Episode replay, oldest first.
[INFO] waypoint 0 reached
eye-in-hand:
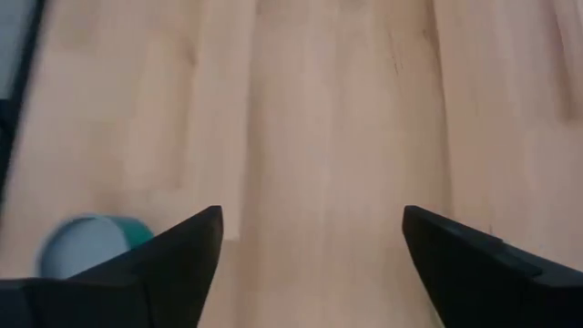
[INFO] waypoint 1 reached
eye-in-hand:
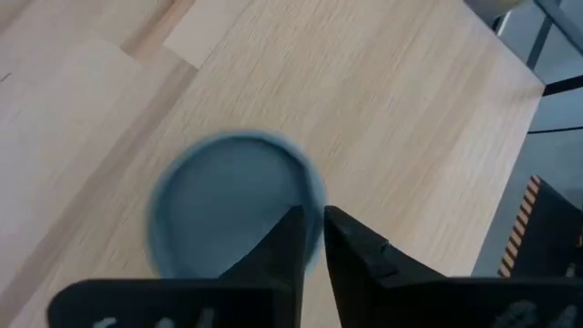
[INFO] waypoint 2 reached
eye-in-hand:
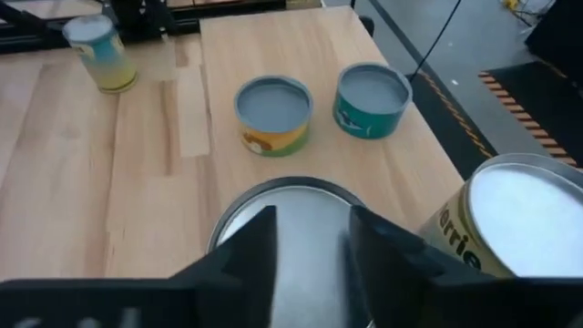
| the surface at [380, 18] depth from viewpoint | 2187mm. |
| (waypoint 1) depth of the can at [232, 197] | 123mm. |
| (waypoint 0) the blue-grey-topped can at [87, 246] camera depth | 186mm. |
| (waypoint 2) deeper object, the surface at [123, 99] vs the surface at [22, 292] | The surface at [123, 99]. |
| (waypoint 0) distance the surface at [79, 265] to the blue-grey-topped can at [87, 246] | 12mm. |
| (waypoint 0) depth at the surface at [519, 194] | 178mm. |
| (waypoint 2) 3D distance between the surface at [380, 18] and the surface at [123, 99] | 2185mm. |
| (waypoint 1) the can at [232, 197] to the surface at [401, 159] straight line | 102mm. |
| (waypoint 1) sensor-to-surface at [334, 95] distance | 159mm. |
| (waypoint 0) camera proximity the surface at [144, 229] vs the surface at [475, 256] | The surface at [475, 256]. |
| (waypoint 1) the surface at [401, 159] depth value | 171mm. |
